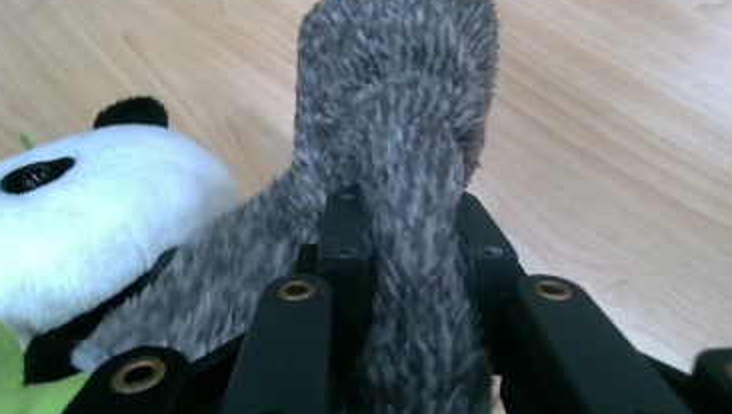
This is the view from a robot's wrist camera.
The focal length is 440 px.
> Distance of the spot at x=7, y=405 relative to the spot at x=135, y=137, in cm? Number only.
10.4
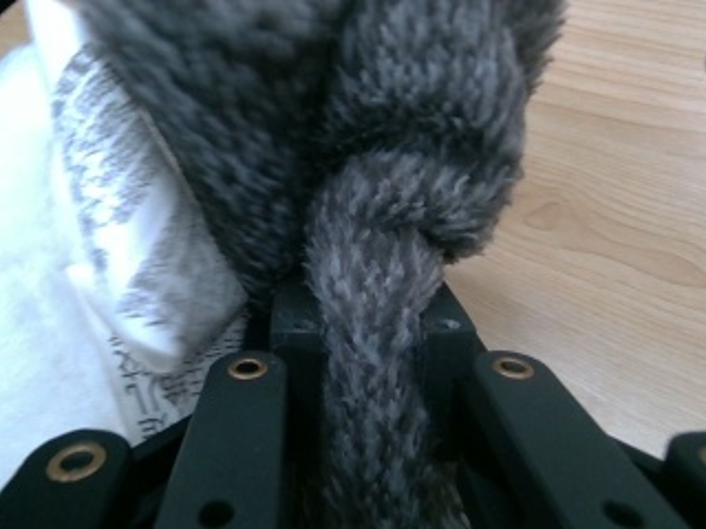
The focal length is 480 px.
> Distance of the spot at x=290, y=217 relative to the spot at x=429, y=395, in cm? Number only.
3.9
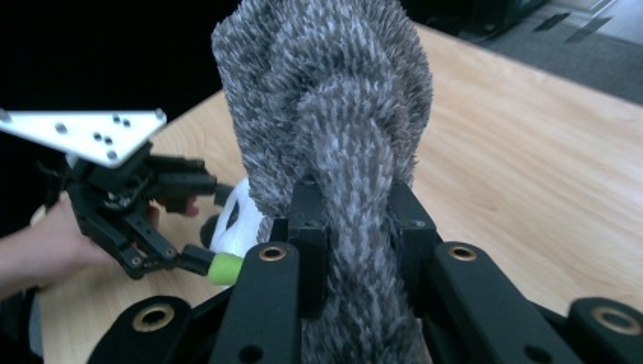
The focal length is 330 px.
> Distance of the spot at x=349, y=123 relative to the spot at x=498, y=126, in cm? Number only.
32.1
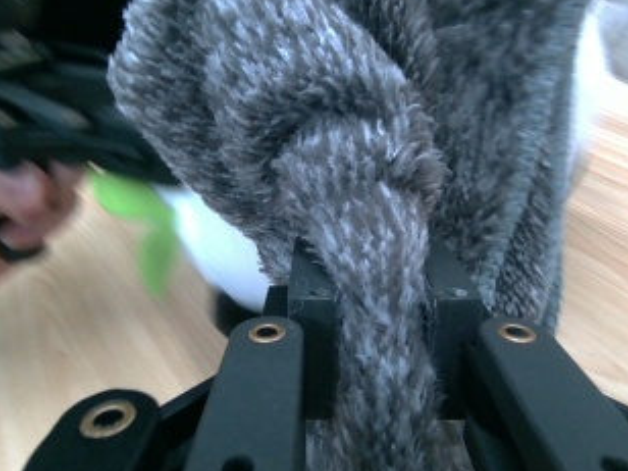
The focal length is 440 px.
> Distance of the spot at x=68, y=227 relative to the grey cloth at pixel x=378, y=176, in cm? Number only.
37.2
